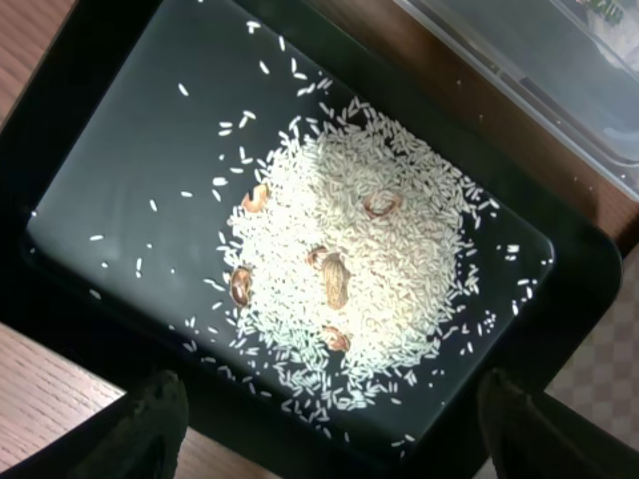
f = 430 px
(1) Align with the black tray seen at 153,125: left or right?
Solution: Left
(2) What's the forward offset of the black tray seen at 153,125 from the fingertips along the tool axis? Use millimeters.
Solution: 145 mm
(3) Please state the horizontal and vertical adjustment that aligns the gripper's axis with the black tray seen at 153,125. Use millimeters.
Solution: 87 mm left / 29 mm up
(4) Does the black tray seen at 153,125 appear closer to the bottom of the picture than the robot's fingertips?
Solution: No
